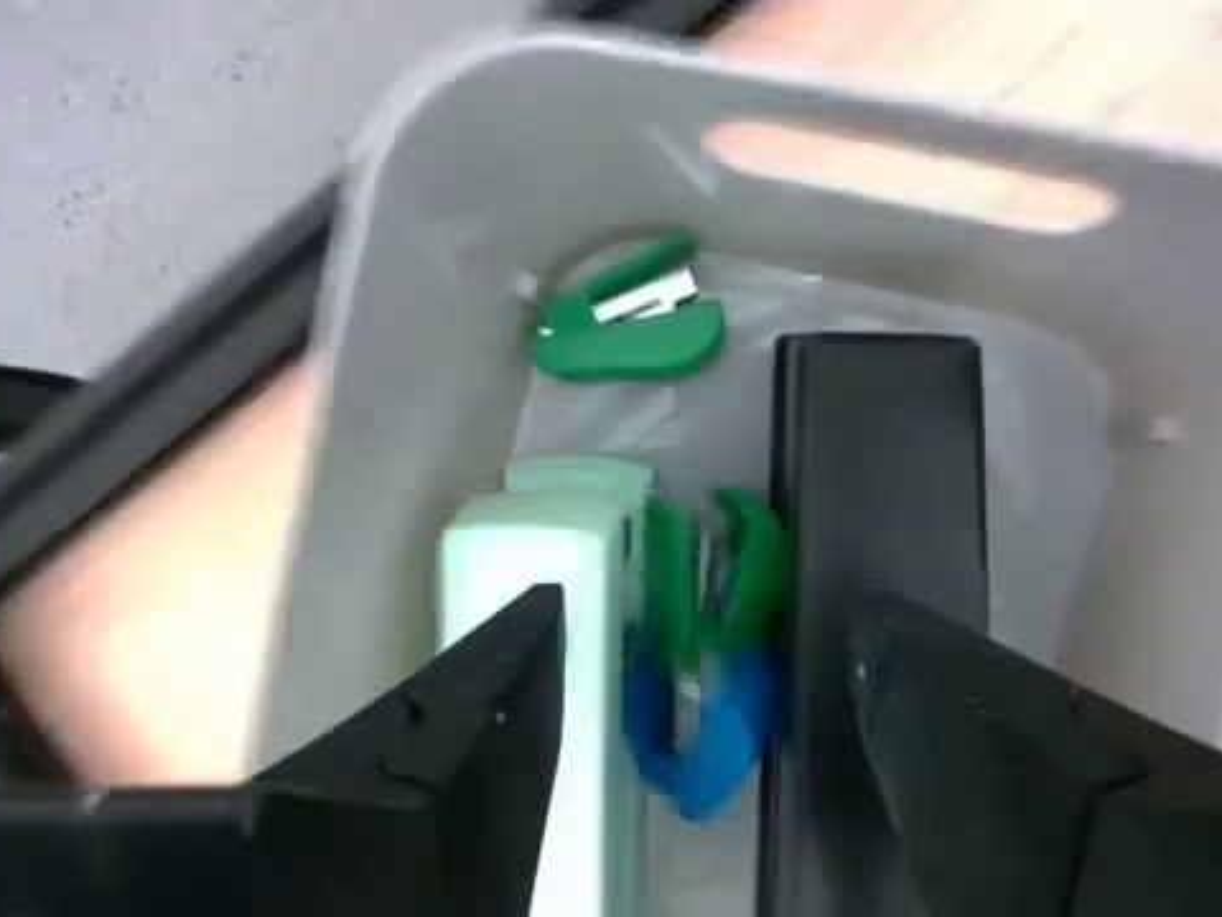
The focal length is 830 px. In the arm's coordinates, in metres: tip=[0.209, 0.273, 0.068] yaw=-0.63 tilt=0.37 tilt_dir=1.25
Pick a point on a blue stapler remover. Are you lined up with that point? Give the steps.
Blue stapler remover: pixel (693, 727)
Spot straight below the gripper: (709, 567)
Offset right in the image ≈ -0.002 m
Offset up in the image ≈ -0.023 m
Image right, in the arm's axes = (cos(yaw), sin(yaw)) = (cos(-0.63), sin(-0.63)) = (0.808, -0.589)
Image up, in the arm's axes = (-sin(yaw), cos(yaw)) = (0.589, 0.808)
Move = offset right × image right + offset up × image up = -0.002 × (0.808, -0.589) + (-0.023) × (0.589, 0.808) = (-0.015, -0.017) m
New position = tip + move = (0.209, 0.273) + (-0.015, -0.017) = (0.194, 0.256) m
Length of the move = √((-0.015)² + (-0.017)²) = 0.023 m
Lined up (within 0.02 m)? 0.023 ≥ 0.02, so no
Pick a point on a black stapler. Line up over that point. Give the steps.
Black stapler: pixel (879, 510)
Spot straight below the gripper: (709, 567)
Offset right in the image ≈ 0.026 m
Offset up in the image ≈ 0.013 m
Image right, in the arm's axes = (cos(yaw), sin(yaw)) = (cos(-0.63), sin(-0.63)) = (0.808, -0.589)
Image up, in the arm's axes = (-sin(yaw), cos(yaw)) = (0.589, 0.808)
Move = offset right × image right + offset up × image up = 0.026 × (0.808, -0.589) + 0.013 × (0.589, 0.808) = (0.029, -0.005) m
New position = tip + move = (0.209, 0.273) + (0.029, -0.005) = (0.238, 0.268) m
Length of the move = √(0.029² + (-0.005)²) = 0.029 m
Lined up already (within 0.02 m)? 0.029 ≥ 0.02, so no
